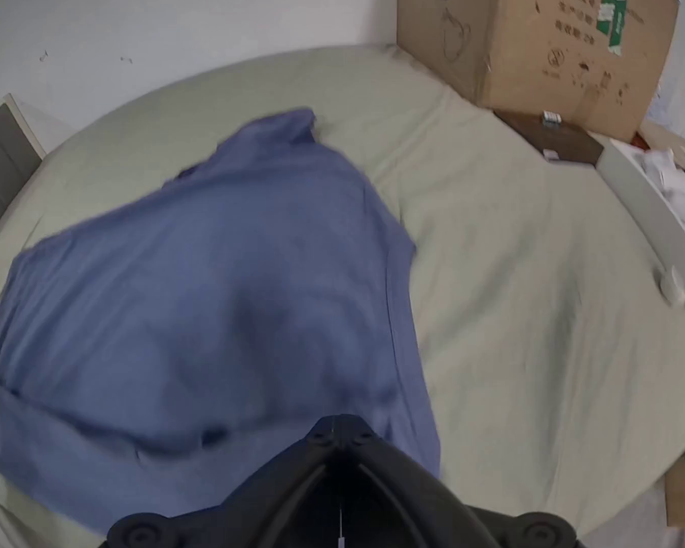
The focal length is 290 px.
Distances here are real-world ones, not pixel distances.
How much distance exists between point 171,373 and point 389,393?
0.560ft

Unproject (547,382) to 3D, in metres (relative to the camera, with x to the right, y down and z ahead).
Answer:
(0.163, 0.082, 0.179)

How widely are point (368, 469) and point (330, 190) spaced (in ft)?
0.871

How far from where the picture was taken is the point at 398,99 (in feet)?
1.487

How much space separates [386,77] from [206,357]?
621 mm

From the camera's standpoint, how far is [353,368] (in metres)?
0.194

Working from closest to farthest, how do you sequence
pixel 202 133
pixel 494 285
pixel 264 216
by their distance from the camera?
pixel 494 285, pixel 264 216, pixel 202 133

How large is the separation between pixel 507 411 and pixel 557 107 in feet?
2.016

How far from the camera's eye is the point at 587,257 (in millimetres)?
245

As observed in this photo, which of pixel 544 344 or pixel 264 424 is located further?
pixel 544 344

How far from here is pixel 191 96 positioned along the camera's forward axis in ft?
1.931

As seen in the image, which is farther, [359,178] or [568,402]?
[359,178]

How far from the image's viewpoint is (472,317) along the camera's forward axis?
0.216 meters

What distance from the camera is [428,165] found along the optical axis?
330 mm

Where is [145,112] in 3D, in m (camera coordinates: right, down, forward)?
(-0.536, -0.461, 0.596)

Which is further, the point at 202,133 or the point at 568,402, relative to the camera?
the point at 202,133

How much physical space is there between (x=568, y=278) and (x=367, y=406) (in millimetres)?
233

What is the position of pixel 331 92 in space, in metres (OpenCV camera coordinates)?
(-0.020, -0.345, 0.481)

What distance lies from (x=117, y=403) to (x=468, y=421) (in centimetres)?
27.9

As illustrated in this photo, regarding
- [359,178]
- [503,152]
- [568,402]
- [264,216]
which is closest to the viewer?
[568,402]

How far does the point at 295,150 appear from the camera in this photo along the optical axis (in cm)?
33.2

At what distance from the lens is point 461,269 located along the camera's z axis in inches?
9.55

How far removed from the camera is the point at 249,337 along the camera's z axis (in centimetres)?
20.9
